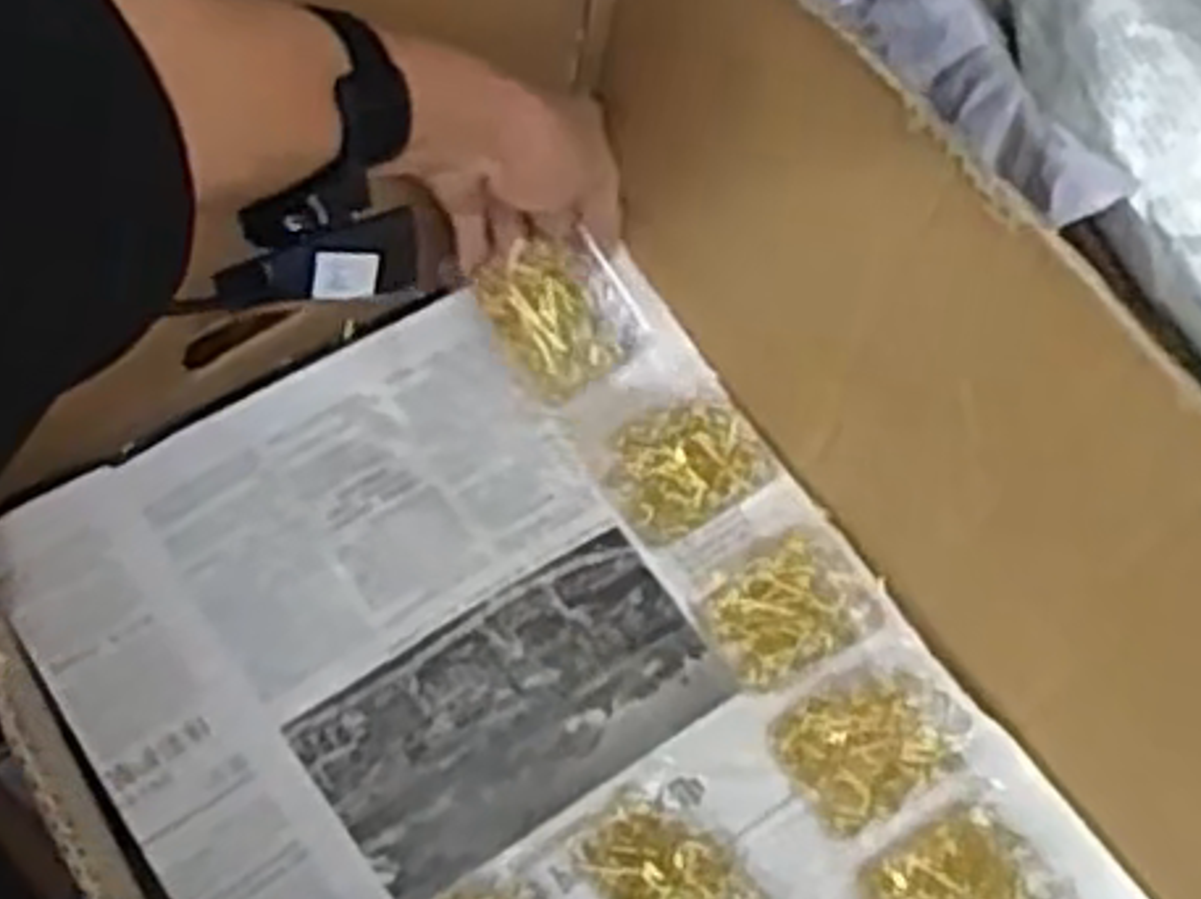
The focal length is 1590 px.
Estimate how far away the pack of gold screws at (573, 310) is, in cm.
70.9
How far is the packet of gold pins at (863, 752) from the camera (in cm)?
65.2
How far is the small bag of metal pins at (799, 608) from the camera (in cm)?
67.6
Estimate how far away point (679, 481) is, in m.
0.697
